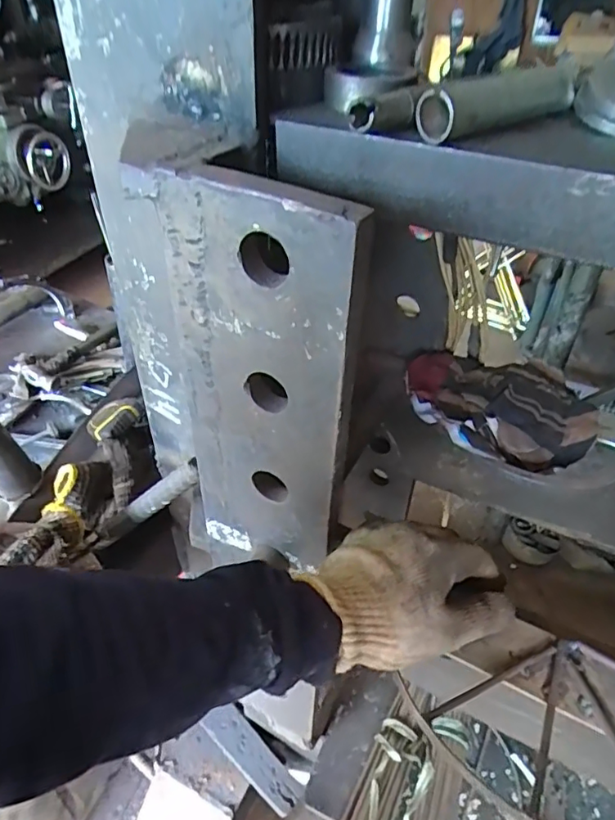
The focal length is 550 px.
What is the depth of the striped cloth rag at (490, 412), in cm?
58.3
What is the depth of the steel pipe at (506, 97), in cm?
33.1
